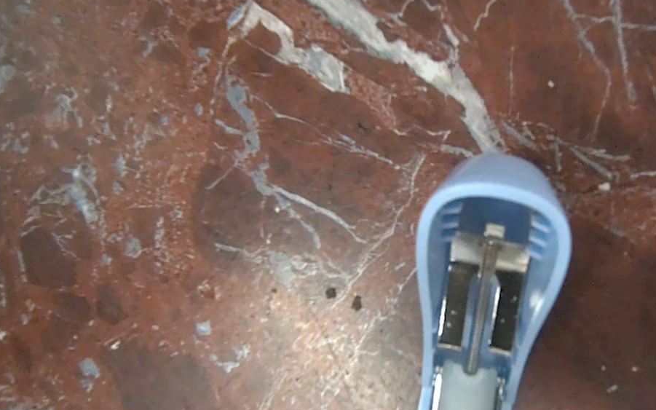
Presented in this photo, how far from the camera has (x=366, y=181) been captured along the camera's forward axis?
5.36 inches

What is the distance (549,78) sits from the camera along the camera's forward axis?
118mm

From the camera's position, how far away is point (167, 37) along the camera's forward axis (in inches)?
6.06

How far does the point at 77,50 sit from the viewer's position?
16.4 centimetres

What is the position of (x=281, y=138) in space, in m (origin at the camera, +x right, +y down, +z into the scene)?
(-0.011, -0.017, 0.144)

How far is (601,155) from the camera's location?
0.11 meters

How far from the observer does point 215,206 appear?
0.15m

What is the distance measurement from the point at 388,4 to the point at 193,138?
0.07 metres

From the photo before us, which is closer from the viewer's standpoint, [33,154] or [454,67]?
[454,67]

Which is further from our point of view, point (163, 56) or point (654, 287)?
point (163, 56)

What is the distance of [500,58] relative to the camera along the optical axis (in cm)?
12.2

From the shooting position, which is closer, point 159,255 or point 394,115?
point 394,115

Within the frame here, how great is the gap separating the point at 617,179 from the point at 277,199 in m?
0.09

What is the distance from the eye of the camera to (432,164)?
13.0cm

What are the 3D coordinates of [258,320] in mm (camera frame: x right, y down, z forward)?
(-17, 31, 148)

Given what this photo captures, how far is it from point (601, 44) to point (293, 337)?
112mm

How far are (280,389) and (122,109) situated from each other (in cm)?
8.7
